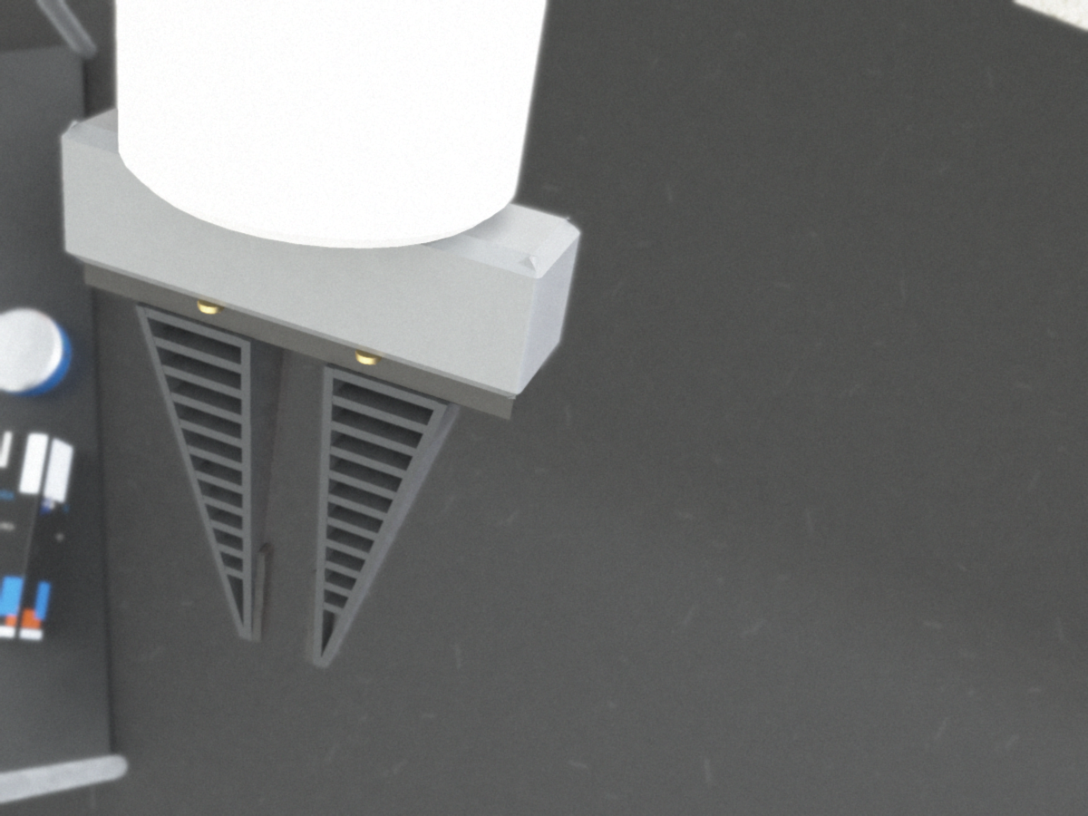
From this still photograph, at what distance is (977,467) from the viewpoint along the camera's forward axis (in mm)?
1294

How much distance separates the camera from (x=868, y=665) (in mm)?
1252

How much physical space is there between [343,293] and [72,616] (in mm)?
1126

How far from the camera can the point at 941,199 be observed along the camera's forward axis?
4.449ft

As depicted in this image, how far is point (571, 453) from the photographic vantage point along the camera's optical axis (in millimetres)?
1299

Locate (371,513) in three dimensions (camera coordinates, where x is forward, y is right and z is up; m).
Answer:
(0.263, -0.036, -0.022)

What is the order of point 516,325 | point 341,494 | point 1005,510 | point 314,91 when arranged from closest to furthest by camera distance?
point 314,91 → point 516,325 → point 341,494 → point 1005,510

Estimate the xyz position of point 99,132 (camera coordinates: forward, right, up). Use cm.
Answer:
(23.7, -8.3, 5.1)

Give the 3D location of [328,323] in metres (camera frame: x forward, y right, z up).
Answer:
(0.237, -0.040, 0.016)

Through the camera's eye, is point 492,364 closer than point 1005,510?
Yes

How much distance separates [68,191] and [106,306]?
1.155 metres

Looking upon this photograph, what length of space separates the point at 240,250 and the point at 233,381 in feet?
0.112

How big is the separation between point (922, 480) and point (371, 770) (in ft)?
2.041

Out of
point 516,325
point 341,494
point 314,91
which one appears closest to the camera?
point 314,91

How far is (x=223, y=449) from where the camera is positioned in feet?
0.891

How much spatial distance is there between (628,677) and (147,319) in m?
1.048

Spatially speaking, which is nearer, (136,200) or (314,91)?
(314,91)

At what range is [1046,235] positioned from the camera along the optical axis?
1.347m

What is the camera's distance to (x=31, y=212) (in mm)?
1341

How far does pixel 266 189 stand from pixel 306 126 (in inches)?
0.51

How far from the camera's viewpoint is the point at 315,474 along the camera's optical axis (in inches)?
51.02

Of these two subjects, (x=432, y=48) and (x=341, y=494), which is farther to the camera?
(x=341, y=494)

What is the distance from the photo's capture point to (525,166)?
136.7 cm
